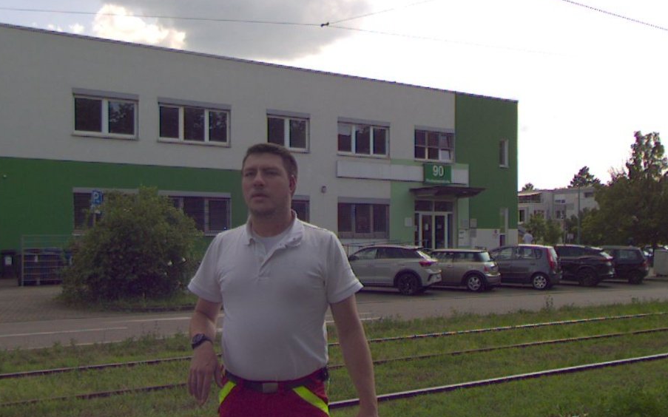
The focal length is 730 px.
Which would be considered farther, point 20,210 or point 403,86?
point 403,86

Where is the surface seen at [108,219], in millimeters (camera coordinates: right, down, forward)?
(-5733, 266, 18041)

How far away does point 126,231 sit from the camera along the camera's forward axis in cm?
1804

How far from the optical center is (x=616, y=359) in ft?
28.8

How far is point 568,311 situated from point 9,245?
20.2 metres

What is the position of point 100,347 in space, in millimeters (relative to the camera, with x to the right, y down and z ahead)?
(-3018, 1719, 9118)

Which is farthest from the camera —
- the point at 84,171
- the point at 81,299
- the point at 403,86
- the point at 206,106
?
the point at 403,86

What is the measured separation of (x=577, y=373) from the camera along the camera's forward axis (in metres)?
8.02

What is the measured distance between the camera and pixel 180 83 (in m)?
31.1

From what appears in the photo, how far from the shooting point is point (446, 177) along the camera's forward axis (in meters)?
40.6

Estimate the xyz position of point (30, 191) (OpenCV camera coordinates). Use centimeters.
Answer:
(-1164, -65, 2708)

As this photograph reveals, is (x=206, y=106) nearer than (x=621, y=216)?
Yes

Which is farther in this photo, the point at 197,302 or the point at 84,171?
the point at 84,171

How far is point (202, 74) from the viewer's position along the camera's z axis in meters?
31.7

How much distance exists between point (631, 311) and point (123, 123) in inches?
969

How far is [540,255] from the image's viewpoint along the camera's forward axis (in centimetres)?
2656

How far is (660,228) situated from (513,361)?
132 ft

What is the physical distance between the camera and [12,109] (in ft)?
87.8

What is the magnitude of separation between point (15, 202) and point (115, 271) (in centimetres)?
1150

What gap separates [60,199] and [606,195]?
32249mm

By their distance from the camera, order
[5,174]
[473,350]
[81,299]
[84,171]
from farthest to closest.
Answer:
[84,171]
[5,174]
[81,299]
[473,350]

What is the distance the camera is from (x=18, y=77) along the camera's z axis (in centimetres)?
2689

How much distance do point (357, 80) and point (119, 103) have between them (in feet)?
39.0
